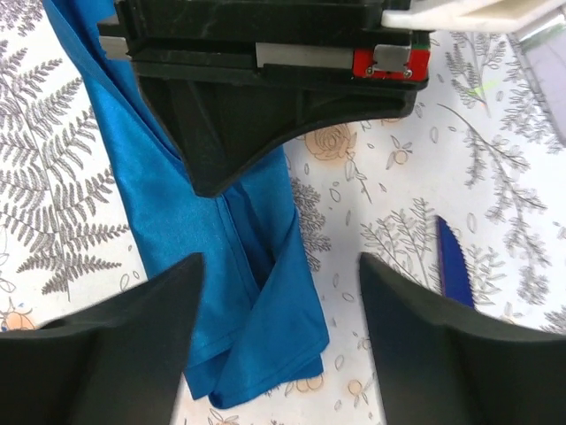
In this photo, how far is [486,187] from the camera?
0.660ft

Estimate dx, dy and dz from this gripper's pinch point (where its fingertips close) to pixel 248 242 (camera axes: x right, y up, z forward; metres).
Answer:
(-0.017, 0.005, 0.042)

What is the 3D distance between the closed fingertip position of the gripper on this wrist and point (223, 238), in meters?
0.049

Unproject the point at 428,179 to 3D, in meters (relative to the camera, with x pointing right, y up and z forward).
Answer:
(0.084, 0.022, 0.201)

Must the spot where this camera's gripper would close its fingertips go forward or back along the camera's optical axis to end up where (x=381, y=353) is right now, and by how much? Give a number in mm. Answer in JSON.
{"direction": "back", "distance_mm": 45}

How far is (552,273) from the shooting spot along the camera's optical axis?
20.2 centimetres

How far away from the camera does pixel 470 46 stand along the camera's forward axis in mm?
200

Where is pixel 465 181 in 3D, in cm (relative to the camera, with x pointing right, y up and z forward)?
(10.6, 2.1, 20.1)

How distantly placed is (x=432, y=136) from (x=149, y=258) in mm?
174

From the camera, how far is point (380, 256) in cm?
20.2

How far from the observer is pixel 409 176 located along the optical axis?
0.201 metres

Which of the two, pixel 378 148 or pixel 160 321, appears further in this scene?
pixel 378 148

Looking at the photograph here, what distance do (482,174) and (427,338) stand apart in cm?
16.4

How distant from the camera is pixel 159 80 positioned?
133mm

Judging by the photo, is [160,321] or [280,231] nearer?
[160,321]

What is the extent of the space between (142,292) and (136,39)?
0.074 meters

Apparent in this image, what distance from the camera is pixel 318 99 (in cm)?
12.1

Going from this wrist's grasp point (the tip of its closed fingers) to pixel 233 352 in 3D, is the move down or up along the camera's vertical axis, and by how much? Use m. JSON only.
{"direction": "down", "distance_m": 0.047}

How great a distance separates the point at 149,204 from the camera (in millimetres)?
191

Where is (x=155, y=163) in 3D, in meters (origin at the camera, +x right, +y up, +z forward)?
(-0.071, 0.029, 0.192)

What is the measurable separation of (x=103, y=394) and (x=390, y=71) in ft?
0.331

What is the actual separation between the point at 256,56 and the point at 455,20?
53 mm

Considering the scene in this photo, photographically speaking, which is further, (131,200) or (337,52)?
(131,200)

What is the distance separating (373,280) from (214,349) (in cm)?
10.0

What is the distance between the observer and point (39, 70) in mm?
200
